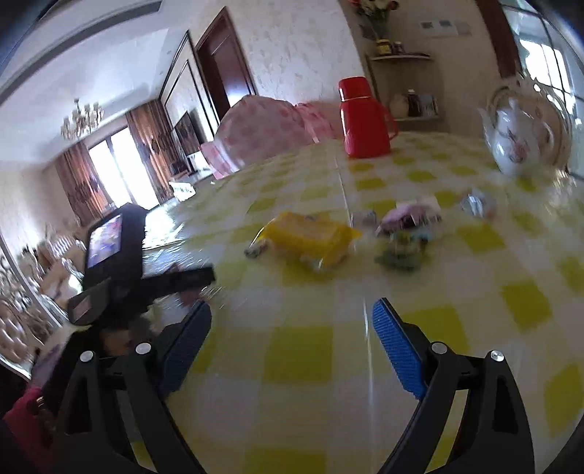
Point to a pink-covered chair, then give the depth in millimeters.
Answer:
(262, 127), 1171 millimeters

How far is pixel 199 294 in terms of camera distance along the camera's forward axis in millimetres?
268

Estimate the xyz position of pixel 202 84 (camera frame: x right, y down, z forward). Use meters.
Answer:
(-1.116, -1.947, 2.111)

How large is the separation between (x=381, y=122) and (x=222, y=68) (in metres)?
2.269

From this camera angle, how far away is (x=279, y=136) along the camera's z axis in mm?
1181

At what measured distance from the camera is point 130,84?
242.8cm

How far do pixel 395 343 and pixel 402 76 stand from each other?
4.633 ft

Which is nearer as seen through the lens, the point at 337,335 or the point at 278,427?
the point at 278,427

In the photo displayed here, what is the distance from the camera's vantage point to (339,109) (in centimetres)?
115.5

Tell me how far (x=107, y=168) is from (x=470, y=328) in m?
5.791

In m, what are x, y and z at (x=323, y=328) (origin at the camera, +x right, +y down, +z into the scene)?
(0.027, 0.076, 0.188)

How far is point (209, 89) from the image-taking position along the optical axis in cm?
206.3

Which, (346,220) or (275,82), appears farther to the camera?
(275,82)

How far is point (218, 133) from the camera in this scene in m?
1.145

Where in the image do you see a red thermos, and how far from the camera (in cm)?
(365, 116), 51.3 cm

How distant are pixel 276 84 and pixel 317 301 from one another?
1.691m

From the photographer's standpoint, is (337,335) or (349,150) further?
(349,150)

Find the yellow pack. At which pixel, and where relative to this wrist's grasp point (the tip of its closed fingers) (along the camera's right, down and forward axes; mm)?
[310, 237], offset (18, -42, 116)

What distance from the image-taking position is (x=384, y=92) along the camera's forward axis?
961 millimetres

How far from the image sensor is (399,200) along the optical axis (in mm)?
333

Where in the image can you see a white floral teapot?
[518,138]
